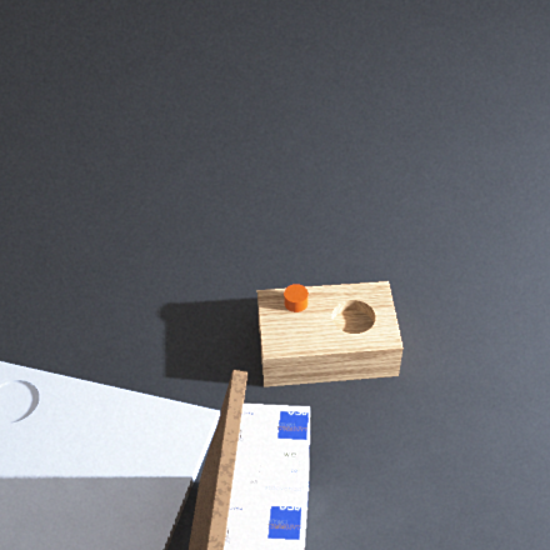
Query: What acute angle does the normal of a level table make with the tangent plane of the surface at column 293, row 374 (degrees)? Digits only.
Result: 0
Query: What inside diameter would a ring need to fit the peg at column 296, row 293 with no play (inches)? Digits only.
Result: 0.8
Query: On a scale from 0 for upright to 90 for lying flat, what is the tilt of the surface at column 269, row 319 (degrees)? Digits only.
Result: 90
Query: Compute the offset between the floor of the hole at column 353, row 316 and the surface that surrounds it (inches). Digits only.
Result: 0.5
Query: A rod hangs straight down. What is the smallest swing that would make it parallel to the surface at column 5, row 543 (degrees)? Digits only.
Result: 90
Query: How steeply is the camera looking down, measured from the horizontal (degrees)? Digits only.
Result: 48
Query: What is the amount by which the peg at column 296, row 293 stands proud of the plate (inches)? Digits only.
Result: 0.5
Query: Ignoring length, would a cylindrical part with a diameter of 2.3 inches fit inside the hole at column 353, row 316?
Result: no
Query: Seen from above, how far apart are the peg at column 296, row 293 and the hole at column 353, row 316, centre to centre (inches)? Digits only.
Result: 2.0
